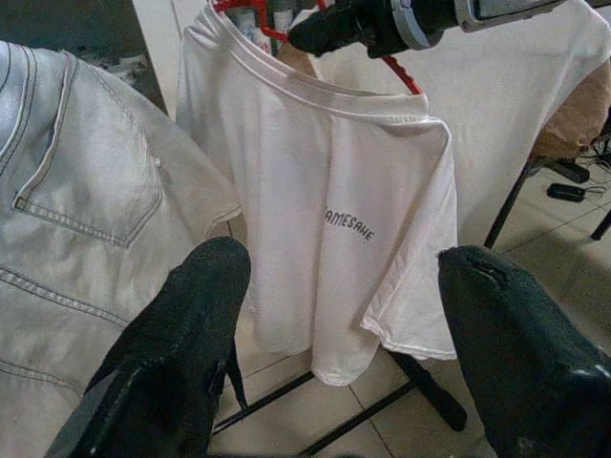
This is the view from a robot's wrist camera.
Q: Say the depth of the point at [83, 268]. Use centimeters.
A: around 34.9cm
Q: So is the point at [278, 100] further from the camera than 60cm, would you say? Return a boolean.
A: false
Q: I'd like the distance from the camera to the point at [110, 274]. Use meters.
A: around 0.382m
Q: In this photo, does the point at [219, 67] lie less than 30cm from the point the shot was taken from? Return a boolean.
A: false
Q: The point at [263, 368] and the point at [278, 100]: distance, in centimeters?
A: around 74.4cm
